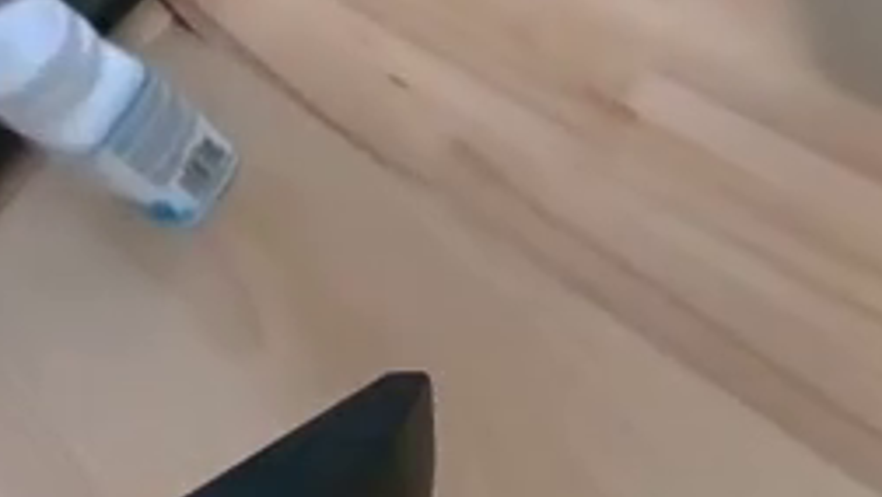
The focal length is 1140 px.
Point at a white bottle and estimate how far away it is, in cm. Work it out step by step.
Position in the image: (71, 92)
Endpoints: (64, 153), (137, 59)
Span in the image = √((137 - 64)² + (153 - 59)²) = 119 px
Actual span ≈ 3.7 cm
Depth = focal length × actual span / span in the image = 1140 × 3.7 / 119 = 35.4 cm
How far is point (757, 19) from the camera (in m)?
0.55
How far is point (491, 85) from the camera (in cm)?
58.5
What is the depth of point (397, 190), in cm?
37.8
